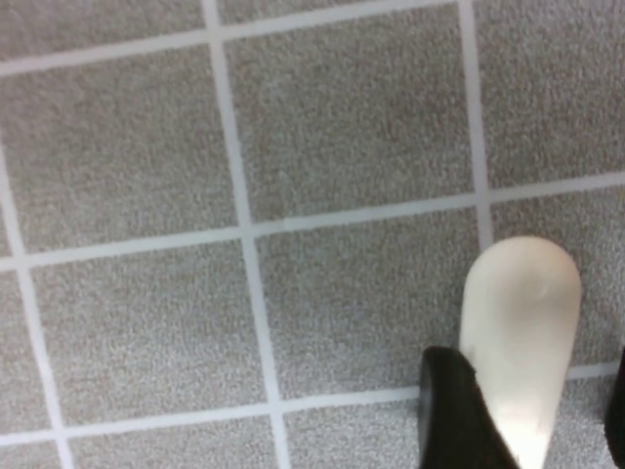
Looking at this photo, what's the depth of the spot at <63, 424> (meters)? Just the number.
0.137
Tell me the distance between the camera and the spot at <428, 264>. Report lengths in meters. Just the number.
0.129
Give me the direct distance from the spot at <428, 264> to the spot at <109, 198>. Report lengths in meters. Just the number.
0.071
